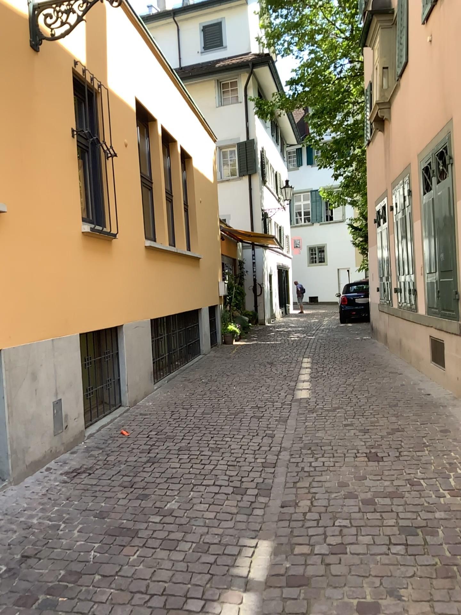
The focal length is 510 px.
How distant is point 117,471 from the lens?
4066 millimetres

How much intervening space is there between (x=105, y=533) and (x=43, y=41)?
4.08 m

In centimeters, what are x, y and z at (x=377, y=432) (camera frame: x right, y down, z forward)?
(134, 116, 470)

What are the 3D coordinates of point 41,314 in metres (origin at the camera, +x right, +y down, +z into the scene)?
(-1.61, 0.08, 4.31)

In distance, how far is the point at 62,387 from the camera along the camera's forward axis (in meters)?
4.61

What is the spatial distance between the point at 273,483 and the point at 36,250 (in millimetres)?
2682

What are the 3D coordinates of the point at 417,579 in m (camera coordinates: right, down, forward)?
(0.89, 1.31, 2.45)

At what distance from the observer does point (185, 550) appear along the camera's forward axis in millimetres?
2854

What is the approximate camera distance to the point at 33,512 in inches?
133

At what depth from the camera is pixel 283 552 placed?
2.79 metres

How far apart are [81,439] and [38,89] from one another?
319 cm

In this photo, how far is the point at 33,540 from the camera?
300cm

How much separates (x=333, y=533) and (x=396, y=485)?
0.80 metres

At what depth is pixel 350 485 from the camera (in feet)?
11.8

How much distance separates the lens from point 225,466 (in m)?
4.13

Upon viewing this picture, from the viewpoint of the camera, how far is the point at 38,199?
172 inches
